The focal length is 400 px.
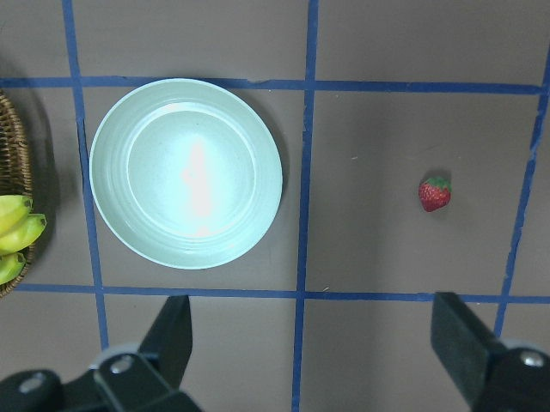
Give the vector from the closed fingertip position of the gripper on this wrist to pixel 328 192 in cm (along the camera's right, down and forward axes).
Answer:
(4.0, -5.2, 28.0)

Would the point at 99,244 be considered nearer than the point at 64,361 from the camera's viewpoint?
Yes

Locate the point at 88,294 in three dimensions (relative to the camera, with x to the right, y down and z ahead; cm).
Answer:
(-23.0, 10.8, 47.8)

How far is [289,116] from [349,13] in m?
0.113

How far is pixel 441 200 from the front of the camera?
41.2 cm

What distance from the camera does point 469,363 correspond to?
0.115 meters

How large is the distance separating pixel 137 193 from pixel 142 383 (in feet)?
1.209

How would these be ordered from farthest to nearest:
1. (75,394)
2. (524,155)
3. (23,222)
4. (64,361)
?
1. (64,361)
2. (524,155)
3. (23,222)
4. (75,394)

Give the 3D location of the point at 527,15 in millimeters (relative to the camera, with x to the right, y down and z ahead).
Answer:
(237, -183, 386)

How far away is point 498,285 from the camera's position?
1.538 ft

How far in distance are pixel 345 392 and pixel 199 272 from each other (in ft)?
0.800

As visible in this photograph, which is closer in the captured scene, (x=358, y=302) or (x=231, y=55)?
(x=231, y=55)

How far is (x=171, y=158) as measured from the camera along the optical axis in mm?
424

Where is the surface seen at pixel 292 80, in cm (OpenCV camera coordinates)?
(1.1, -12.6, 40.6)

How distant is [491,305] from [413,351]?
0.355 ft

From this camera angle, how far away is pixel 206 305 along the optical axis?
18.91 inches

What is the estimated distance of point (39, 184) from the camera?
440 millimetres

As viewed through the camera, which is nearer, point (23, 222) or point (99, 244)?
point (23, 222)

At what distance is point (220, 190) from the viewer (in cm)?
43.3

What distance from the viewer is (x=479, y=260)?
1.509ft

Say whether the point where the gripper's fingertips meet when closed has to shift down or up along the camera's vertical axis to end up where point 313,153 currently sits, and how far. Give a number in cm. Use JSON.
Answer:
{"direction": "up", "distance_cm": 9.3}

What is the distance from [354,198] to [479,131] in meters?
0.145

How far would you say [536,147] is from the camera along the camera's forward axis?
0.422 m

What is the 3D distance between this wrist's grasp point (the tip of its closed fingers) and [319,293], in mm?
323

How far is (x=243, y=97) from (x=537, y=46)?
0.967ft

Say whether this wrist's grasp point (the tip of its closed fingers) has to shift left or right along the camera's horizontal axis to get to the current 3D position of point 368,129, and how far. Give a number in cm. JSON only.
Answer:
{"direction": "right", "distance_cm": 7.8}

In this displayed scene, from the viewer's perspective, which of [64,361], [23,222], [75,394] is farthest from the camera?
[64,361]
